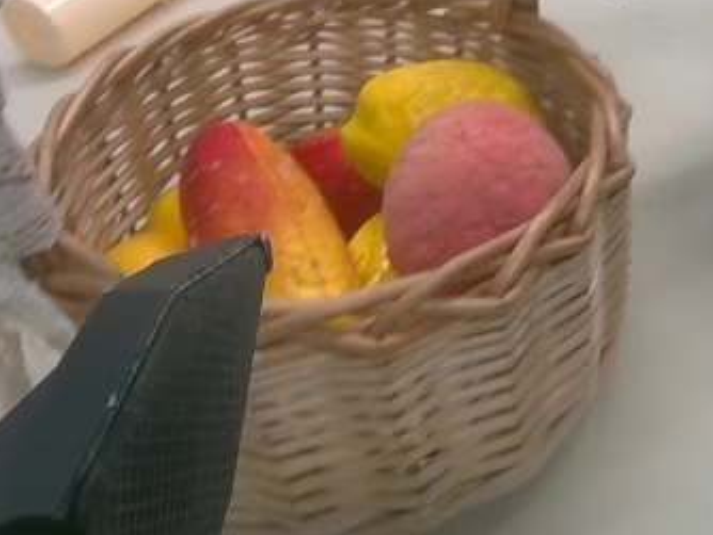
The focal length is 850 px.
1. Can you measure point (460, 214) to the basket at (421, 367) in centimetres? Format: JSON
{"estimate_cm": 5.0}
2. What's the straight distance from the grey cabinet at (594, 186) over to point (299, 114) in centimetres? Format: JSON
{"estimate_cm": null}
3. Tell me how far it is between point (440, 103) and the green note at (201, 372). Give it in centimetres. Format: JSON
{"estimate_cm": null}
